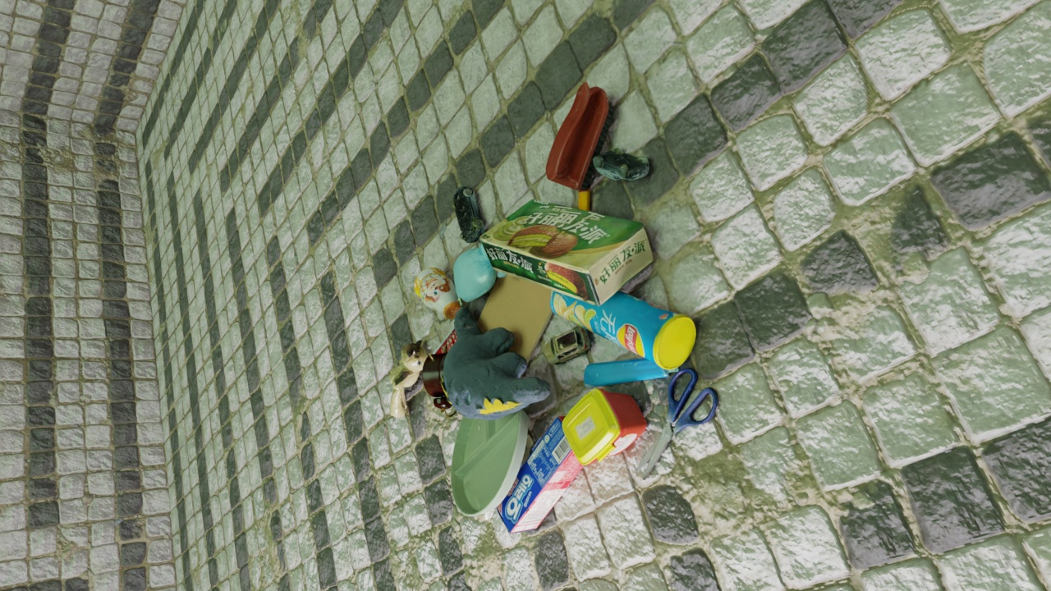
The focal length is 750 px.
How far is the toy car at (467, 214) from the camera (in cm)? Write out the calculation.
Edges: (461, 186), (476, 242)
Actual span ~ 10.1 cm
Apparent span = sqrt((476 - 461)**2 + (242 - 186)**2) = 58 px
Depth = focal length * actual span / apparent span = 750 * 10.1 / 58 = 130.6 cm
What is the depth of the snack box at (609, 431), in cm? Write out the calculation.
Edges: (567, 441), (637, 404)
Actual span ~ 10.6 cm
Apparent span = sqrt((637 - 567)**2 + (441 - 404)**2) = 79 px
Depth = focal length * actual span / apparent span = 750 * 10.6 / 79 = 100.6 cm
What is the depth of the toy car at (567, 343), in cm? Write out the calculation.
Edges: (545, 356), (591, 336)
Actual span ~ 7.4 cm
Apparent span = sqrt((591 - 545)**2 + (356 - 336)**2) = 50 px
Depth = focal length * actual span / apparent span = 750 * 7.4 / 50 = 111.0 cm
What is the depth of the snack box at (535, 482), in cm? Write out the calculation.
Edges: (561, 417), (510, 533)
Actual span ~ 18.6 cm
Apparent span = sqrt((561 - 510)**2 + (533 - 417)**2) = 127 px
Depth = focal length * actual span / apparent span = 750 * 18.6 / 127 = 109.8 cm
